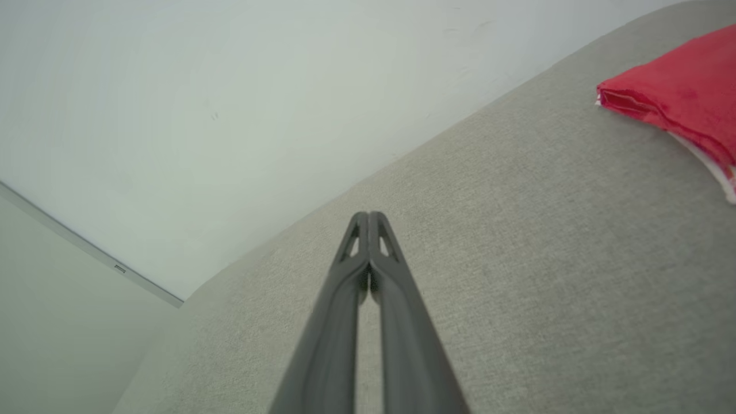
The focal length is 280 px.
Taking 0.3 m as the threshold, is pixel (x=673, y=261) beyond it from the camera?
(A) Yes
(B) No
B
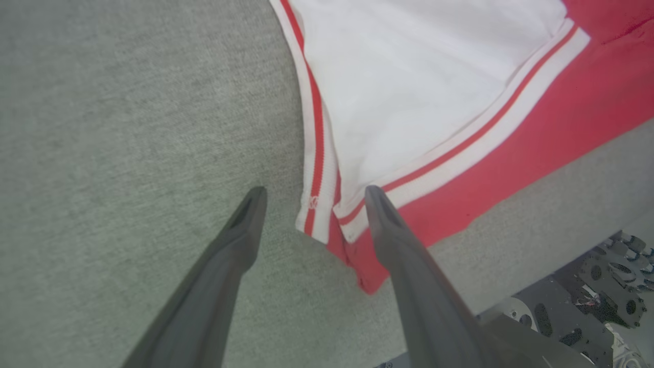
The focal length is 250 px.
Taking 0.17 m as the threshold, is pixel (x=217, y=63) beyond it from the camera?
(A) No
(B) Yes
A
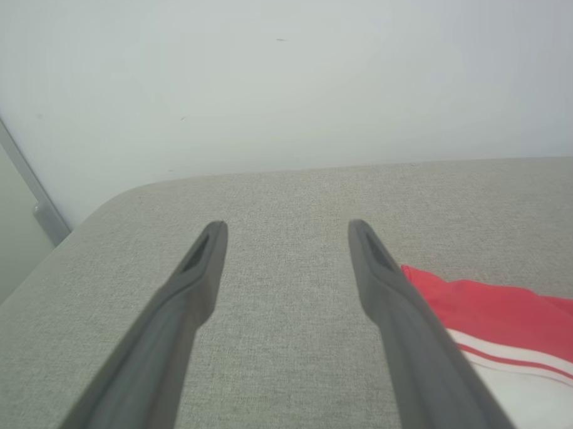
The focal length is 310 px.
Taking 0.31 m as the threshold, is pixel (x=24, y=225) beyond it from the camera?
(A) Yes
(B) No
A
